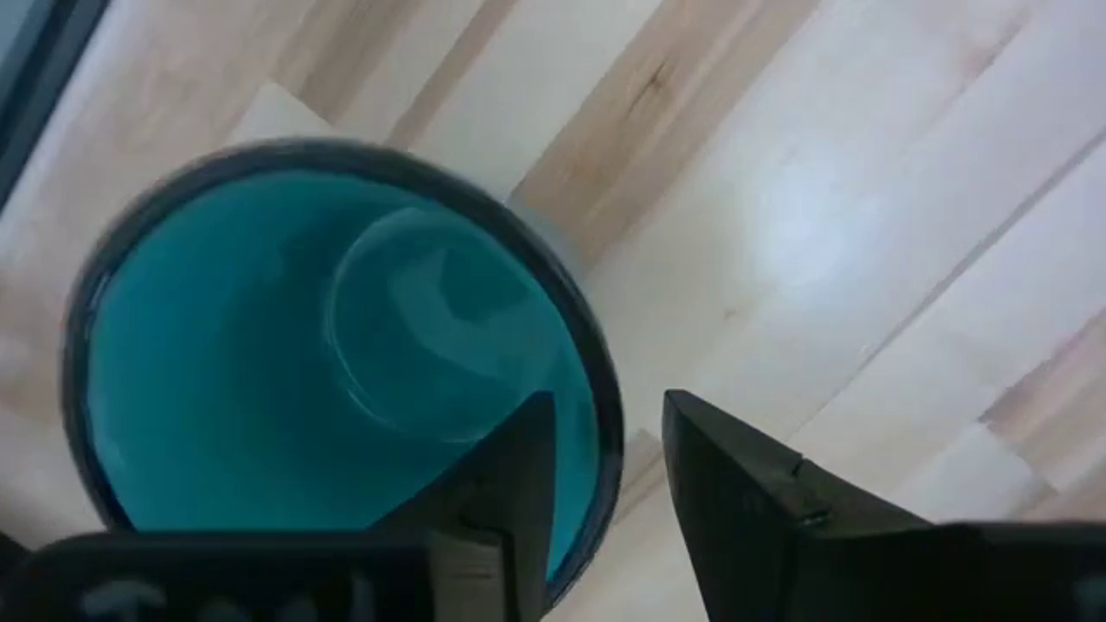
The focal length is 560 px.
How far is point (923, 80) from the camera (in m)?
0.173
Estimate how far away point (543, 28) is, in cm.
17.6
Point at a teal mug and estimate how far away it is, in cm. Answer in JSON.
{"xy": [329, 311], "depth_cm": 19.0}
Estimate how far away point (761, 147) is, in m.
0.181
